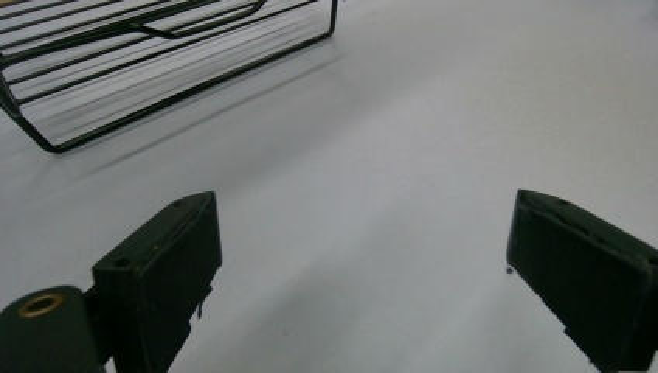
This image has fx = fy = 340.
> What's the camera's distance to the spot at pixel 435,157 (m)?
Somewhere near 0.183 meters.
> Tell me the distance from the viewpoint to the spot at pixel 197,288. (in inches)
The spot at pixel 197,288 sits about 3.1 inches away.
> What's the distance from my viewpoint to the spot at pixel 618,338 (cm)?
I'd say 6.4 centimeters.
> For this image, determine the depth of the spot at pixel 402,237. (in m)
0.152 meters.
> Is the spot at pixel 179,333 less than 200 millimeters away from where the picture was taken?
yes
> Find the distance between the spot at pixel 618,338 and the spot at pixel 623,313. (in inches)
Approximately 0.2 inches.
